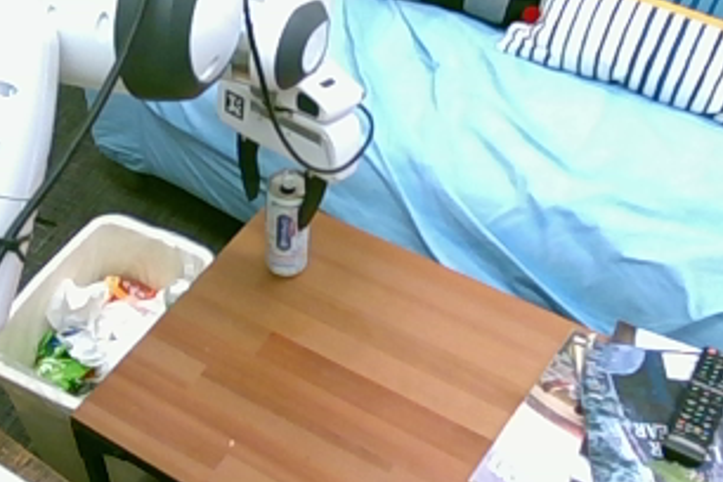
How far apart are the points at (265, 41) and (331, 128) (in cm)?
15.6
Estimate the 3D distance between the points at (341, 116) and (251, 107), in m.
0.131
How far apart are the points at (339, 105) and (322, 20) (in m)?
0.113
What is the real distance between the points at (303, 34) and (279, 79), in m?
0.048
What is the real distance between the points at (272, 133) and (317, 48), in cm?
17.9
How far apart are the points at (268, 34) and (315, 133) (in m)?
0.180
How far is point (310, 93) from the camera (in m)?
1.005
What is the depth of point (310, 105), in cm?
100.6
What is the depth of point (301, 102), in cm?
101.3
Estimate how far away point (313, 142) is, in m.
1.052
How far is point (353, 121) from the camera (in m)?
1.032
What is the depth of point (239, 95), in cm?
111.1
